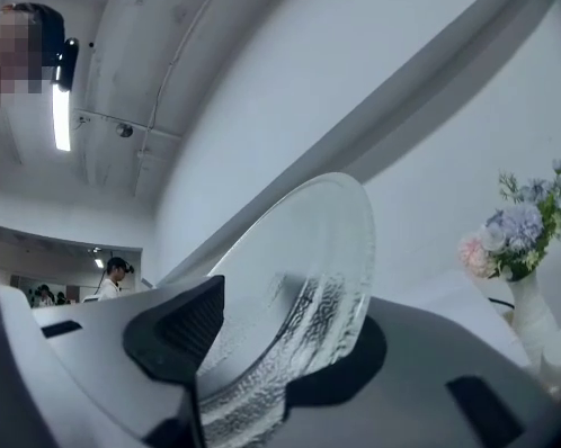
Who is nearer to the camera, the point at (x=301, y=60) or the point at (x=179, y=191)?
=> The point at (x=301, y=60) is closer.
What's the camera depth reading for the point at (x=154, y=187)?
=> It's about 96.6 inches away.
Can you tell how far the point at (x=338, y=152) is from the camera?
=> I'd say 24.6 inches.
How far is the point at (x=196, y=238) from me, looking through this camera?
=> The point at (x=196, y=238) sits about 45.2 inches away.
